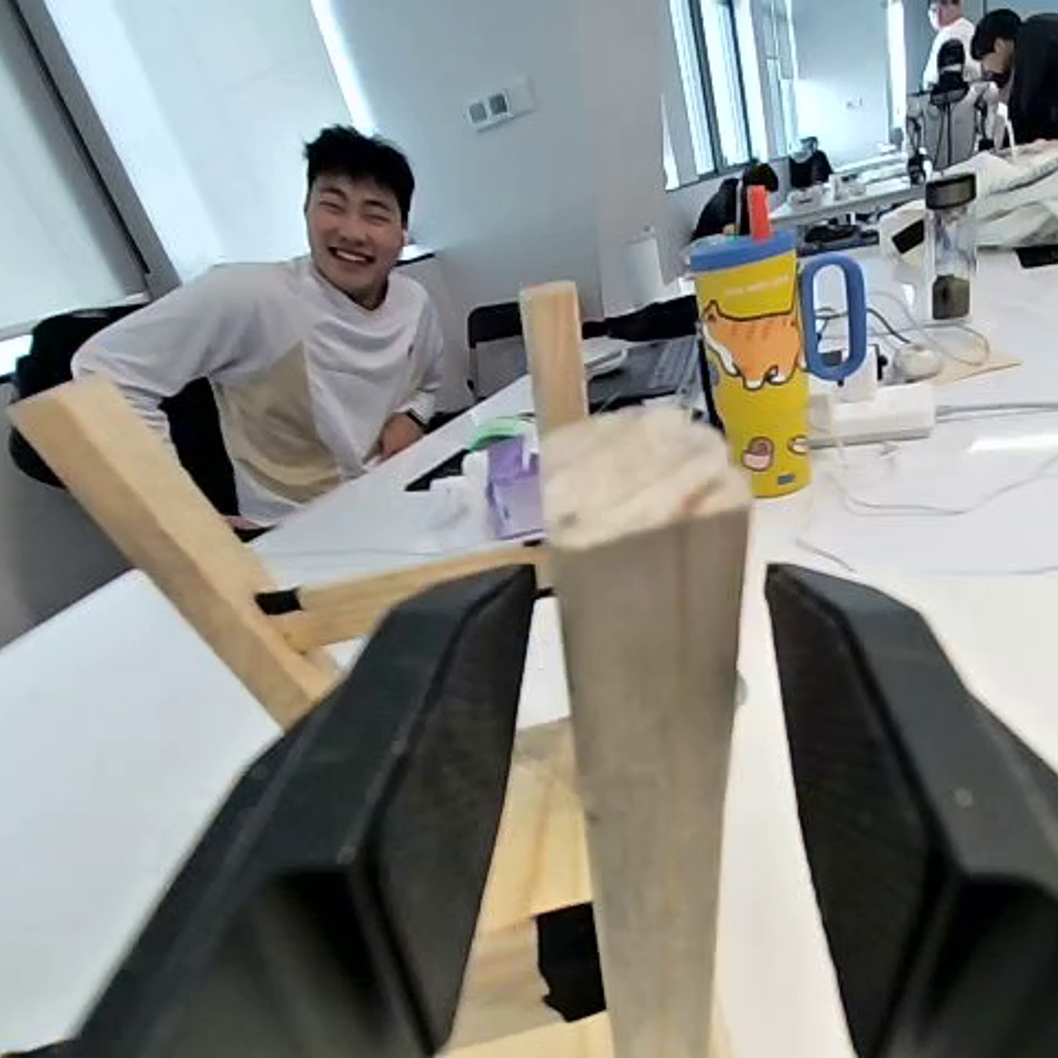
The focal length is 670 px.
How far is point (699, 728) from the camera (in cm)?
9.6
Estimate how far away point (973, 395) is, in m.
0.688
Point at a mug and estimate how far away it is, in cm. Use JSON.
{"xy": [754, 285], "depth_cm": 50.9}
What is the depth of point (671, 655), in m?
0.090
